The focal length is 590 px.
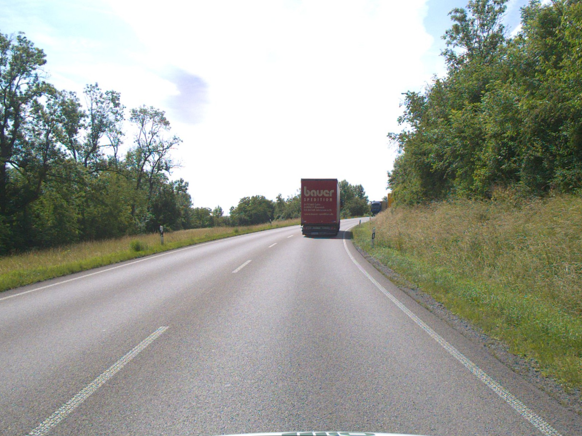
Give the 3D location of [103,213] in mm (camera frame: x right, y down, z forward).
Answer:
(-24201, -619, 76157)

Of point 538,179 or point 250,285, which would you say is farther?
point 538,179

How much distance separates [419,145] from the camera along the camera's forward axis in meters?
36.4

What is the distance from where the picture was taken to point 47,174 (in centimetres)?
5778

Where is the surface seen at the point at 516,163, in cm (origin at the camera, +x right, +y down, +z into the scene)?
(765, -176, 1985)

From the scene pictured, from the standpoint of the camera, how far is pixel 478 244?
16361 mm

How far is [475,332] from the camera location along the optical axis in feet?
26.3

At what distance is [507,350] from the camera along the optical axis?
6905 mm

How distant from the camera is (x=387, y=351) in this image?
22.4ft

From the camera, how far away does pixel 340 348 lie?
6.83m

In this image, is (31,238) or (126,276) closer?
(126,276)

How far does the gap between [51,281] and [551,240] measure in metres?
11.1

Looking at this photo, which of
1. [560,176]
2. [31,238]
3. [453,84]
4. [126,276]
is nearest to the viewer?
[126,276]

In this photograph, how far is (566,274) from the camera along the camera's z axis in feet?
30.7

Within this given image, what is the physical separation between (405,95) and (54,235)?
40.9 m

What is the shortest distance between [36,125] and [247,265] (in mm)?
44806

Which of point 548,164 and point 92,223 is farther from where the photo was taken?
point 92,223

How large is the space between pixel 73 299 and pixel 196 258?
9868mm

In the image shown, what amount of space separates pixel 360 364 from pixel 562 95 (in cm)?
1237

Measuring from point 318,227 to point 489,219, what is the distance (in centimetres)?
2144

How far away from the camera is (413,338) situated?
7463 millimetres

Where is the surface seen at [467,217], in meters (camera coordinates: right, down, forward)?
(5.94, -0.03, 19.70)

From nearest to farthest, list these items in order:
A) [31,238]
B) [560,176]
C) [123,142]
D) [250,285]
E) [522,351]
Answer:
[522,351]
[250,285]
[560,176]
[31,238]
[123,142]
